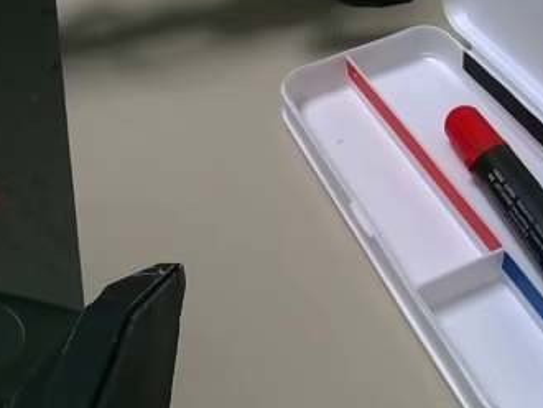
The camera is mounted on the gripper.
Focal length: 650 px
(1) Work out how far point (x=349, y=32) is from the camera's viewpoint.
Solution: 34.2 cm
(2) What distance is point (x=305, y=53) from the camera at?
Solution: 33.5 cm
(3) What's the as-the-crow-flies distance from point (x=170, y=17) to point (x=143, y=37)?
Solution: 2.1 cm
(4) Estimate the true distance between point (x=349, y=32) and point (x=0, y=382).
Solution: 28.5 cm
(5) Is the camera closer to point (x=143, y=37) than to point (x=323, y=341)? Reply YES or NO.
Solution: NO
(6) How far are point (x=2, y=402) and point (x=305, y=53) from each other?
Solution: 27.0 cm
(7) Less than 70 cm from the camera: is that where point (x=170, y=17) is? Reply YES or NO.
Solution: YES
